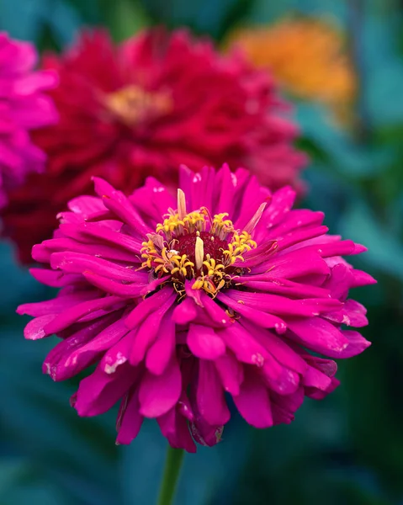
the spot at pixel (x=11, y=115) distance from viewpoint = 267 millimetres
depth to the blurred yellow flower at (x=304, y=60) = 515 millimetres
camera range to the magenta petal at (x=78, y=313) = 202 millimetres
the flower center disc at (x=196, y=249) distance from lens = 222 millimetres
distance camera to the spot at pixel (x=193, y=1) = 478 millimetres
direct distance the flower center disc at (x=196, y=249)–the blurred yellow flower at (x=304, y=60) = 316 millimetres
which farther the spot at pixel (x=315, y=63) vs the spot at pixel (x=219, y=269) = The spot at pixel (x=315, y=63)
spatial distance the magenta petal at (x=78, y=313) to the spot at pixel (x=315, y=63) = 351 millimetres
